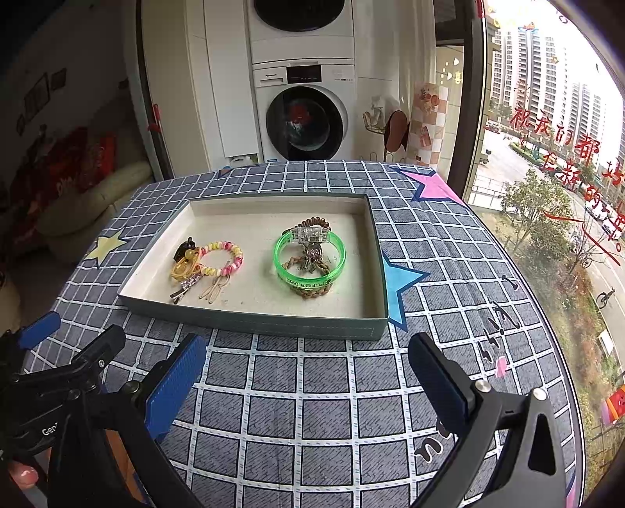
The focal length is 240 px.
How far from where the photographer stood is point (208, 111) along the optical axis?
1.106 m

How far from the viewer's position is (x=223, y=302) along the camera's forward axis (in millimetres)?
244

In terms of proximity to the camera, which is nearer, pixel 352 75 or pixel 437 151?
pixel 437 151

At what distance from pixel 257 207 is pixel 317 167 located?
0.676 ft

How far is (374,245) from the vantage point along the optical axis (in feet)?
0.866

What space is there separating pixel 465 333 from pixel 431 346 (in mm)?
162

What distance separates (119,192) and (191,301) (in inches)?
44.09

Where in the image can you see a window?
(547, 156)

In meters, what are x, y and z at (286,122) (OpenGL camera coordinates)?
(-0.110, 0.839, -1.216)

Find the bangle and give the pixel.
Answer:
(309,260)

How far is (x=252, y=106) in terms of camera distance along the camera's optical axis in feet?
3.920

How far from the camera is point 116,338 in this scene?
0.123 meters

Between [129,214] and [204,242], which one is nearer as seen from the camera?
[204,242]

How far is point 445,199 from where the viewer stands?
389 mm

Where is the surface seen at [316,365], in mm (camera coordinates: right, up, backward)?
(9, -84, -194)

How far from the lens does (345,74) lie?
104.0cm

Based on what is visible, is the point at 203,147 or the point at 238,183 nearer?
the point at 238,183

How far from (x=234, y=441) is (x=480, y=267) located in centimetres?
33.9

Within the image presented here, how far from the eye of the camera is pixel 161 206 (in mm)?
432
